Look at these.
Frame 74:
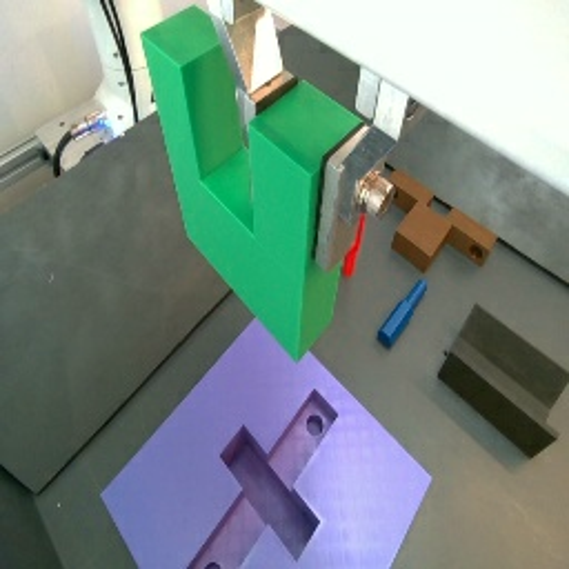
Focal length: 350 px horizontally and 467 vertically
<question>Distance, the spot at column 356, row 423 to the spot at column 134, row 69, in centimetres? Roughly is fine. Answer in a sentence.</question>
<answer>The straight-line distance between the spot at column 356, row 423 and the spot at column 134, row 69 is 49 centimetres.</answer>
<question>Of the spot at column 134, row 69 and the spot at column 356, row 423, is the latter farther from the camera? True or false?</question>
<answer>False</answer>
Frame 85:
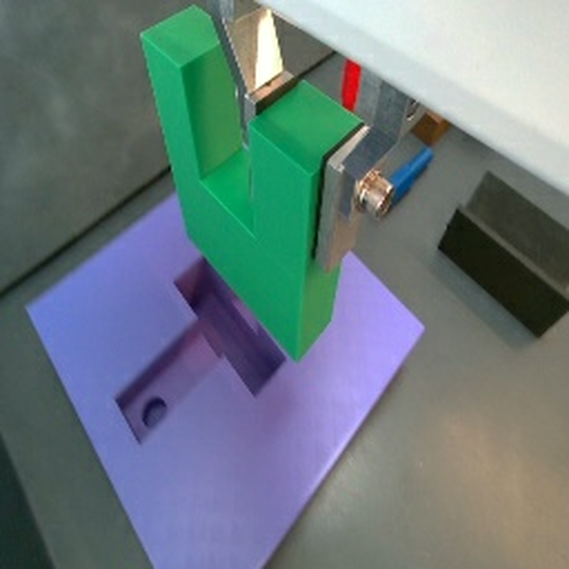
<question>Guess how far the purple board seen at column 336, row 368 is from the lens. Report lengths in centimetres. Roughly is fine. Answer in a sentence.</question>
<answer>The image puts the purple board seen at column 336, row 368 at a depth of 27 centimetres.</answer>
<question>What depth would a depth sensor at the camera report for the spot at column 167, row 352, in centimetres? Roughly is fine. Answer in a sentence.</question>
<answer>Looking through the camera, the spot at column 167, row 352 is about 27 centimetres away.</answer>
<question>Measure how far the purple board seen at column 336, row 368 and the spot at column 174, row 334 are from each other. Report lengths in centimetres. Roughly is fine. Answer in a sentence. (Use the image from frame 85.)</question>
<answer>The Euclidean distance from the purple board seen at column 336, row 368 to the spot at column 174, row 334 measures 13 centimetres.</answer>
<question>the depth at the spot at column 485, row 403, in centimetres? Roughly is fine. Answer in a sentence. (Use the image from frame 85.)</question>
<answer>Looking through the camera, the spot at column 485, row 403 is about 31 centimetres away.</answer>
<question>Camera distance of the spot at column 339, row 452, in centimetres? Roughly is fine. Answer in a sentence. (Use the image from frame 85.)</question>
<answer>The scene depth at the spot at column 339, row 452 is 24 centimetres.</answer>
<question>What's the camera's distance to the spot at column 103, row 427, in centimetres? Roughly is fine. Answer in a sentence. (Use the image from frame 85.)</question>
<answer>The camera sees the spot at column 103, row 427 at a depth of 24 centimetres.</answer>
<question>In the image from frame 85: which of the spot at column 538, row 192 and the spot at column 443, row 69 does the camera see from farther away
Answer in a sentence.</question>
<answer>For the spot at column 538, row 192 versus the spot at column 443, row 69, the deeper object is the spot at column 538, row 192.</answer>
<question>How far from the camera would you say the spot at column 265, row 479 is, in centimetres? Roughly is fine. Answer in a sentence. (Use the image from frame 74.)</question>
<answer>The spot at column 265, row 479 sits 37 centimetres from the camera.</answer>
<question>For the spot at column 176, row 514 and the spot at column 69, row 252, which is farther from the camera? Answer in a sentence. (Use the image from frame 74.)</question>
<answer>Of the spot at column 176, row 514 and the spot at column 69, row 252, the more remote from the camera is the spot at column 69, row 252.</answer>
